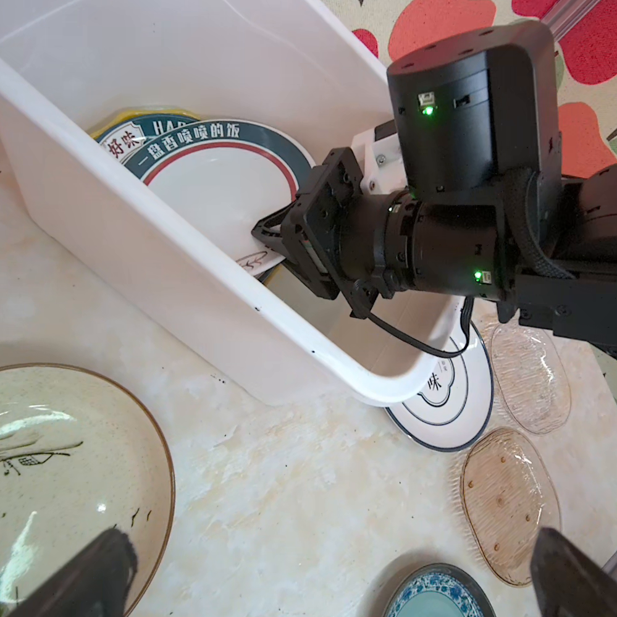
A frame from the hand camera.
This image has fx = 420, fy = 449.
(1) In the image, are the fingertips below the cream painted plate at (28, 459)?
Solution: Yes.
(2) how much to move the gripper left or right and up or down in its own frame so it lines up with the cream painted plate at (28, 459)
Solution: 20.5 centimeters left / 12.6 centimeters down.
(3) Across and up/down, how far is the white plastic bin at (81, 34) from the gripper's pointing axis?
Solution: 17.5 centimeters left / 12.0 centimeters up.
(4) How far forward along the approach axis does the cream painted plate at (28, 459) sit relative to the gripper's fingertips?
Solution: Approx. 15.4 centimeters.
